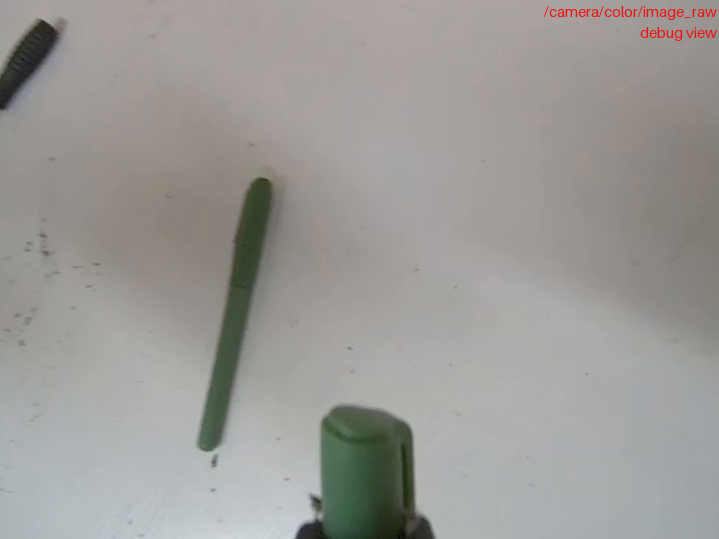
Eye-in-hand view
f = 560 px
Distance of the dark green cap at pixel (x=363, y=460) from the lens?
about 84 millimeters
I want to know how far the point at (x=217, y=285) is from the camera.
about 318 millimeters
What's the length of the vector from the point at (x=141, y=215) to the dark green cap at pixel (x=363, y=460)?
about 306 millimeters
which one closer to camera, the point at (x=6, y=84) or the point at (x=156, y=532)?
the point at (x=156, y=532)
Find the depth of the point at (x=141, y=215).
about 351 millimeters
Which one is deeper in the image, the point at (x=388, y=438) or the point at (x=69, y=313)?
the point at (x=69, y=313)
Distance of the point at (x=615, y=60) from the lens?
about 264 millimeters
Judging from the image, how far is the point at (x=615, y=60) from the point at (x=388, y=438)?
about 246 millimeters
